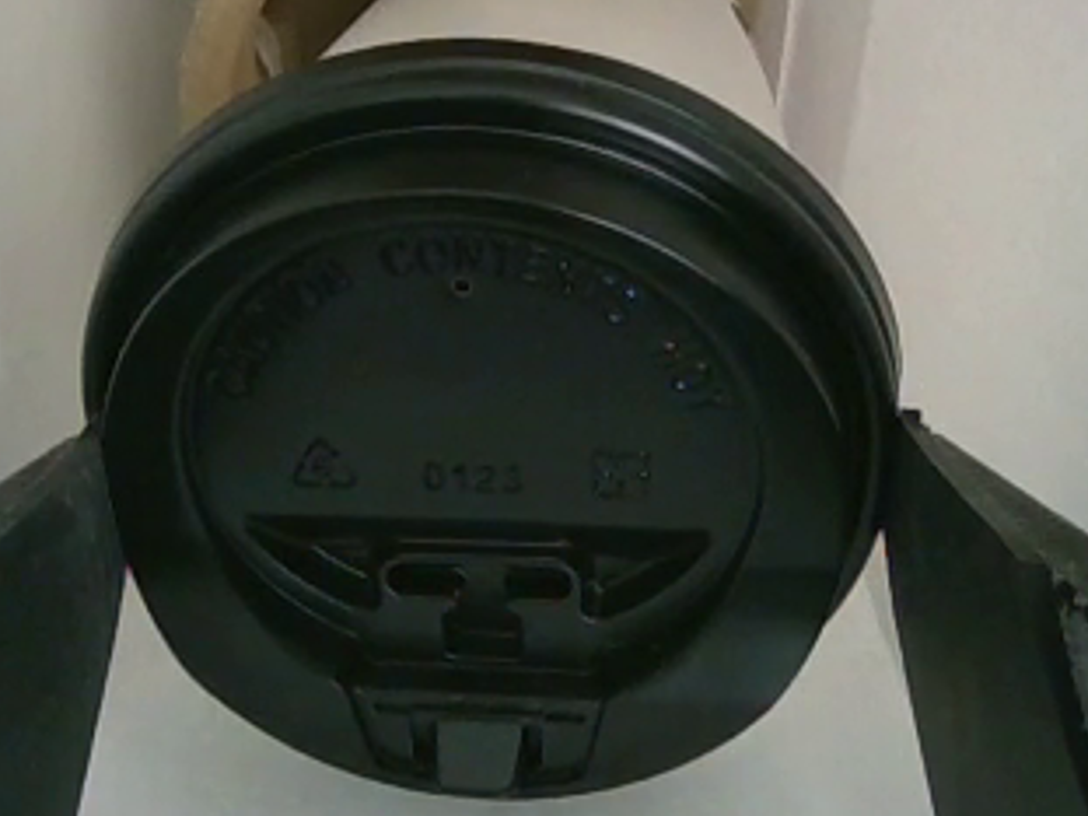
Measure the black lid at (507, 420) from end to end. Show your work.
Actual size ≈ 7.9 cm
Edges: (96, 420), (886, 420)
Size in the image = 886 − 96 = 790 px
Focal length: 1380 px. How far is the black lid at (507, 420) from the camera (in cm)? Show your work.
Distance from the camera = focal length × actual size / size in the image = 1380 × 7.9 / 790 = 13.8 cm
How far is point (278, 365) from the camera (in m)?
0.134
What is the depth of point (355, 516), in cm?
14.1
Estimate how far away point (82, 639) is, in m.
0.131
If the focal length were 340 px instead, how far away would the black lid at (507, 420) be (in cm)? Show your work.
Distance from the camera = focal length × actual size / size in the image = 340 × 7.9 / 790 = 3.4 cm
